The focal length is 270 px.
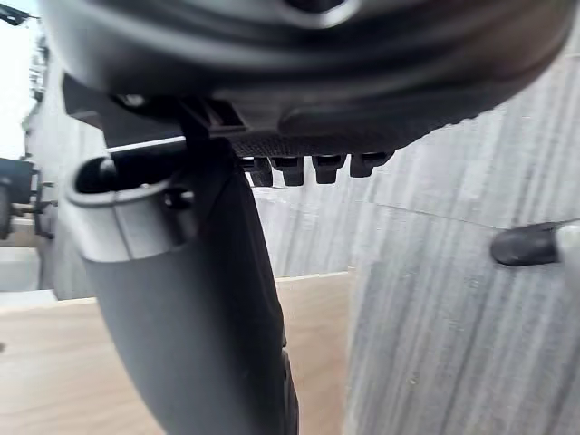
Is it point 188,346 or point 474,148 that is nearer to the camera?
point 188,346

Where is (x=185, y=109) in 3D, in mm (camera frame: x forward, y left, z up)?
(51, 20, 21)

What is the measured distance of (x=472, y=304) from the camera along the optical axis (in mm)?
528

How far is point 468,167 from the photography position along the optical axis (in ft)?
1.815

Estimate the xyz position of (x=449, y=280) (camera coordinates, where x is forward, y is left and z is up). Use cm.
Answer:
(55.7, -30.9, -12.0)

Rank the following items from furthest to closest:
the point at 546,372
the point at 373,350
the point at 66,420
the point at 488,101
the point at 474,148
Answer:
the point at 373,350 → the point at 474,148 → the point at 546,372 → the point at 66,420 → the point at 488,101

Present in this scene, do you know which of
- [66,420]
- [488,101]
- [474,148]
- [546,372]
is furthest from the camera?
[474,148]

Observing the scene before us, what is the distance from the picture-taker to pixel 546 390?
0.452 meters

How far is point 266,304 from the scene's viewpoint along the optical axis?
0.227ft

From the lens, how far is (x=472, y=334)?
52.4 centimetres

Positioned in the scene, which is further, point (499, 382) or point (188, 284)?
point (499, 382)

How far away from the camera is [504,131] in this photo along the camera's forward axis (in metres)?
0.520

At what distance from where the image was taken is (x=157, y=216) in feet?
0.159

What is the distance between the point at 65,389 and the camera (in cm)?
21.7

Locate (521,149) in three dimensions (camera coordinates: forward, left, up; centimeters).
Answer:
(50.1, -41.2, 13.0)

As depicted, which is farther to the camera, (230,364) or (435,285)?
(435,285)

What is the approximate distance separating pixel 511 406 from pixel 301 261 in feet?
1.735

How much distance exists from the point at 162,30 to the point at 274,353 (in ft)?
0.236

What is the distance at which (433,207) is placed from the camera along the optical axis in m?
0.586

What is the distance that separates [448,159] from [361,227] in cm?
24.0

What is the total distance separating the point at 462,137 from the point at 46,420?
2.371 feet

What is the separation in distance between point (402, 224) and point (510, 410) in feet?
1.263

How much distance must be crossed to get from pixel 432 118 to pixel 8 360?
0.294 meters
